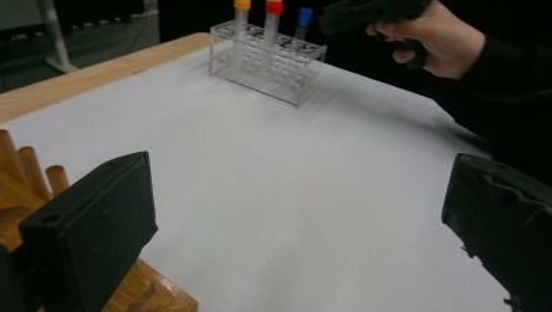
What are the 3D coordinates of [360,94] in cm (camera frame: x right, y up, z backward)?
(14.1, 10.2, -51.2)

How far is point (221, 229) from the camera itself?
0.260 m

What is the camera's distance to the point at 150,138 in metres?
0.337

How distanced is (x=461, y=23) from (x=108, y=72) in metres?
0.499

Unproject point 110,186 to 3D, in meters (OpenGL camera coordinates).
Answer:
(-0.037, -0.007, -0.068)

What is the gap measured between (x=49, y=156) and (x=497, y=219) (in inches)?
13.77

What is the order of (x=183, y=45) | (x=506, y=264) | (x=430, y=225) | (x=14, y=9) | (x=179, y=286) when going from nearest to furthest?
(x=506, y=264)
(x=179, y=286)
(x=430, y=225)
(x=183, y=45)
(x=14, y=9)

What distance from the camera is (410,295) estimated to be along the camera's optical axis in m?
0.241

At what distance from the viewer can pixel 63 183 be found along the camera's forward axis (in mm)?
187

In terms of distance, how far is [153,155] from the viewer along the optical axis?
1.040 feet

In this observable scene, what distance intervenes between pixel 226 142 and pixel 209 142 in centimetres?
1.9

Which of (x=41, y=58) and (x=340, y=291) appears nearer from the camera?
(x=340, y=291)

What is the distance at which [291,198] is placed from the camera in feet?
0.992

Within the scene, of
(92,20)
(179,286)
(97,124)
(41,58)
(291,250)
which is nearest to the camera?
(179,286)

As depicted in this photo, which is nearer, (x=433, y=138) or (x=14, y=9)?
(x=433, y=138)

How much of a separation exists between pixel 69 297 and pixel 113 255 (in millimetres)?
12

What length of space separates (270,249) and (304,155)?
0.137 meters

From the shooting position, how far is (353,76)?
0.568 m

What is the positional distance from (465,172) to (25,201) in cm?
19.0

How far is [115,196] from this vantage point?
69 millimetres

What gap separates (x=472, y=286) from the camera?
25.8 centimetres

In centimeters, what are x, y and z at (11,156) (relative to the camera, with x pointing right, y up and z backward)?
(-18.7, -0.1, -21.0)
